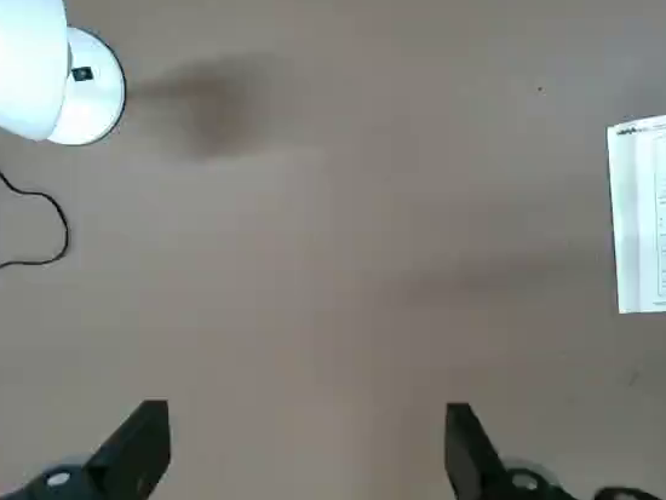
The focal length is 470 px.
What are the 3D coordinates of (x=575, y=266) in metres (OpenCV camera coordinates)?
(0.311, 0.022, 0.597)

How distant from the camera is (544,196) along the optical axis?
1.923ft

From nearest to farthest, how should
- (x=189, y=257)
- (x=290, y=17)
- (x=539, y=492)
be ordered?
1. (x=539, y=492)
2. (x=290, y=17)
3. (x=189, y=257)

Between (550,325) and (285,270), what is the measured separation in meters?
0.353

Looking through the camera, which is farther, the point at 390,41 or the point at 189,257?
the point at 189,257

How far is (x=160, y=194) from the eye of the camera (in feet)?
1.981

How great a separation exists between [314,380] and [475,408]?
0.725 feet

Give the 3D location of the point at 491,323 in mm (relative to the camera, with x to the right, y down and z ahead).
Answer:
(207, 97, 611)

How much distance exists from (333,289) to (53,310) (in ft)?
1.249

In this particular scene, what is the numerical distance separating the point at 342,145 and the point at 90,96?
311 millimetres

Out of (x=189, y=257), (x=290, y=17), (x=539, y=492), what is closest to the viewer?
(x=539, y=492)

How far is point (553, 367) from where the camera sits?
616mm

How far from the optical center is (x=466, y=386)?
2.049 ft

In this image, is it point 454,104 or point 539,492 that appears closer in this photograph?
point 539,492

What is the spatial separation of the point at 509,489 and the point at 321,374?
21.77 inches

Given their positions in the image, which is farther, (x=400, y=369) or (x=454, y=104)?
(x=400, y=369)

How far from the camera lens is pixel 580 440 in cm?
62.9

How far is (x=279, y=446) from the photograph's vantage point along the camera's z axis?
648 mm

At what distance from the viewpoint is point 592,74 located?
1.848 ft

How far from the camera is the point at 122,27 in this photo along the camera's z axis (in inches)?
22.64

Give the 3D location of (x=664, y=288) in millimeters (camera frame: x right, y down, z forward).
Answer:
(418, 49, 585)

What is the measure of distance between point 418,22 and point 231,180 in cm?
29.7

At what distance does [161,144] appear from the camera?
0.594m
